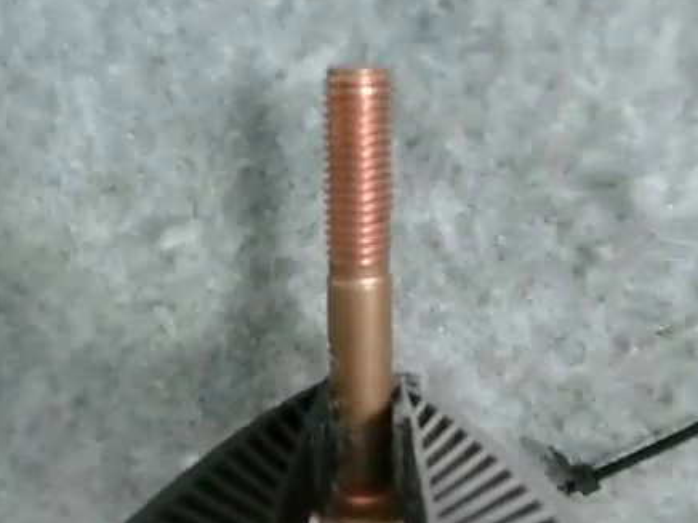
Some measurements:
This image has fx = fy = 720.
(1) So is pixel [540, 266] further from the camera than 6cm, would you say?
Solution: Yes.
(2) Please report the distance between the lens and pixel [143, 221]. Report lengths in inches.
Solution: Roughly 5.6in.
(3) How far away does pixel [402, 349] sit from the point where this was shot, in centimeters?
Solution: Roughly 14.1cm.
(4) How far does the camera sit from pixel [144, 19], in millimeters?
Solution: Roughly 131mm.
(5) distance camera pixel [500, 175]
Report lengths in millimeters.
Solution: Roughly 126mm.
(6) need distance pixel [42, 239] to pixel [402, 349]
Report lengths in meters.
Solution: Roughly 0.075m.
